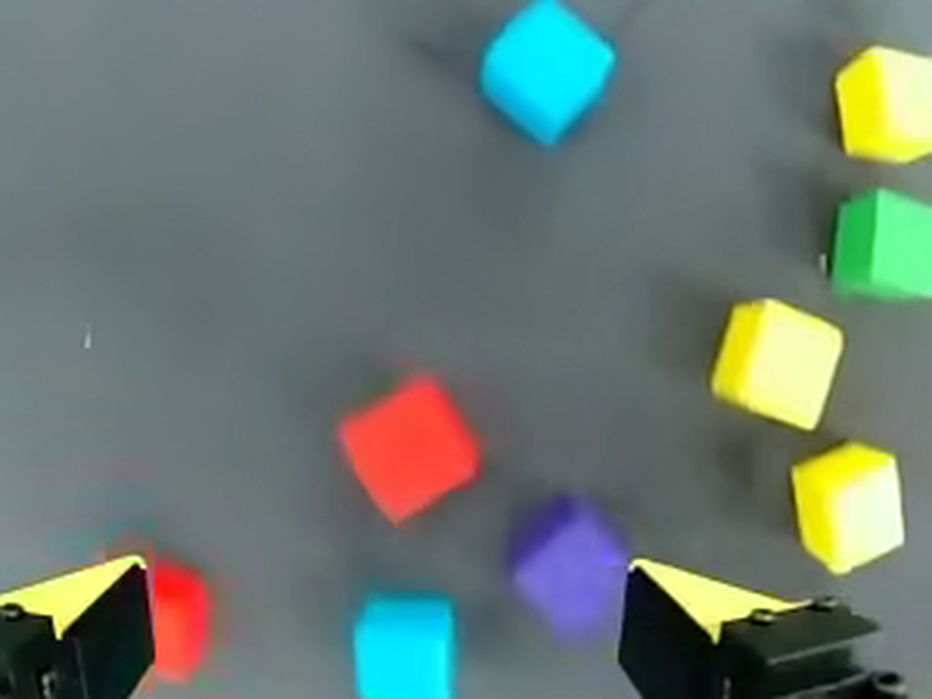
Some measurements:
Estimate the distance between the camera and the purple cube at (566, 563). 18.3 cm
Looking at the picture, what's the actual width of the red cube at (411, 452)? 3.7 cm
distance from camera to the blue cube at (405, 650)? 17.8 cm
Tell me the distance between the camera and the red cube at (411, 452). 19.3 cm
